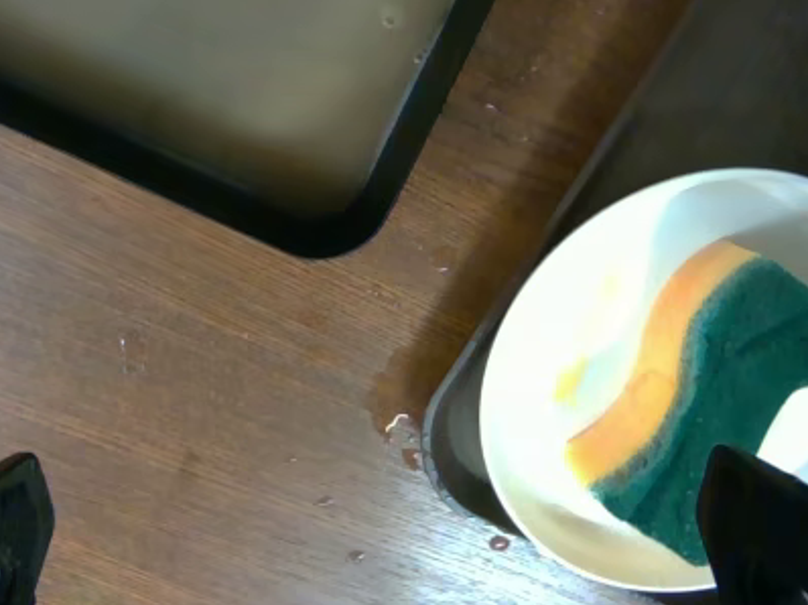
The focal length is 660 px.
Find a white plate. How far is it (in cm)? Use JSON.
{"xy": [573, 321], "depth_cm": 27.4}
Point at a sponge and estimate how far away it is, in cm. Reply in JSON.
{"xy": [750, 340], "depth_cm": 24.5}
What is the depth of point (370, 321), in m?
0.271
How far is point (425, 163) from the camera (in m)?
0.257
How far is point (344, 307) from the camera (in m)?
0.269
